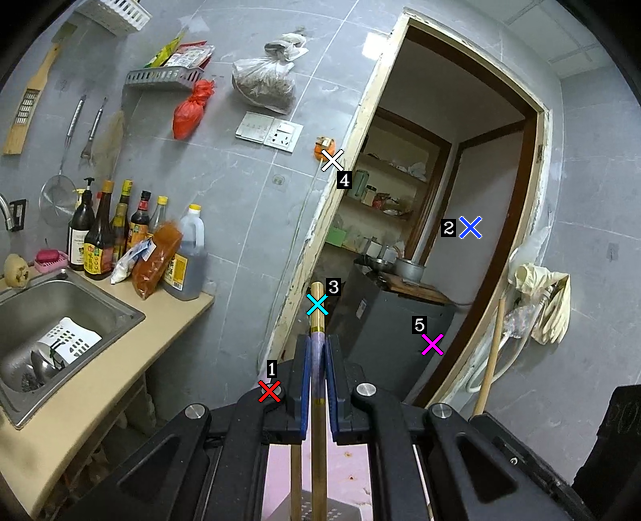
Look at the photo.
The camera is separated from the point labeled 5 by 118.7 cm.
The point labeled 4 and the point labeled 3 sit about 58.0 cm from each other.
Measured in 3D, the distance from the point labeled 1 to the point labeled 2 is 155.8 cm.
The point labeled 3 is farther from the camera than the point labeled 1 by 5.9 cm.
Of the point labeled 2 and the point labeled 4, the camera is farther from the point labeled 2.
